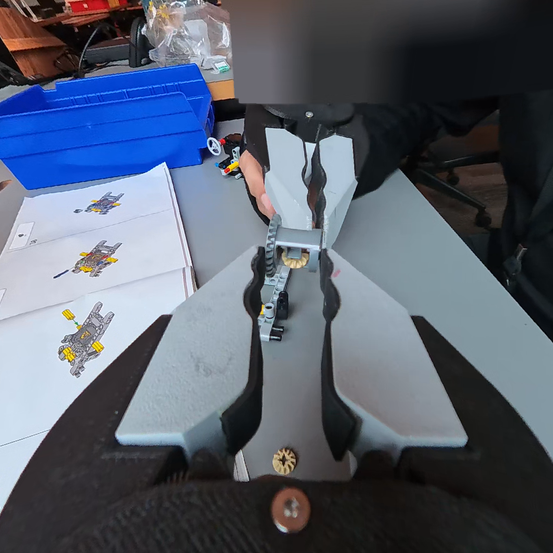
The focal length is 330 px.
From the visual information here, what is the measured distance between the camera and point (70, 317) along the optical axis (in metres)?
0.275

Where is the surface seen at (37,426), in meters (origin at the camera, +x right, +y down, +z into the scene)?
(-0.148, 0.094, 0.213)

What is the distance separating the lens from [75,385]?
0.230m

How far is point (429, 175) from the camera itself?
145.4 cm

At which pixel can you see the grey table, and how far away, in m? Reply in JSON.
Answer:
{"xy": [453, 313], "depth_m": 0.238}

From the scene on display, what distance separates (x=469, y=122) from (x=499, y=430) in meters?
0.447

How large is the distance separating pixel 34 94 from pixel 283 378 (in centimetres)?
66.6

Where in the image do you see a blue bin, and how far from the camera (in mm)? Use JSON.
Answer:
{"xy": [94, 128], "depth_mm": 458}

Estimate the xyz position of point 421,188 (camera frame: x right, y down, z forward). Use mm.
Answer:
(777, -465, 1685)

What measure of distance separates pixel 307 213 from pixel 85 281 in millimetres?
238

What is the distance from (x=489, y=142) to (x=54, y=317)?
0.588 m

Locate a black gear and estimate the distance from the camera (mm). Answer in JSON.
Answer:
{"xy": [272, 241], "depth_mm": 139}

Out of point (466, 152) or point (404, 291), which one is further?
point (466, 152)

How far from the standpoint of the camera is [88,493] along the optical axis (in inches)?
2.23

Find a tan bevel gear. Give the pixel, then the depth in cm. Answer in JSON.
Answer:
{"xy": [292, 261], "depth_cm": 15.0}

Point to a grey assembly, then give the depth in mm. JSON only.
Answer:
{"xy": [272, 313], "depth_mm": 240}

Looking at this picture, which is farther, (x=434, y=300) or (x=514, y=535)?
(x=434, y=300)

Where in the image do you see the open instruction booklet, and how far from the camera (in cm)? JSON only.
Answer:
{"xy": [94, 250], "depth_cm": 35.8}

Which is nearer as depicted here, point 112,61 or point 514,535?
point 514,535

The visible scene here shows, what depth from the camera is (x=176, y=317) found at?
95 mm

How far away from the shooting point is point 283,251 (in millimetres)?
151

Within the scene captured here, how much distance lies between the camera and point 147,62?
33.31 inches

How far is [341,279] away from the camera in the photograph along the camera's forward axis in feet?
0.355
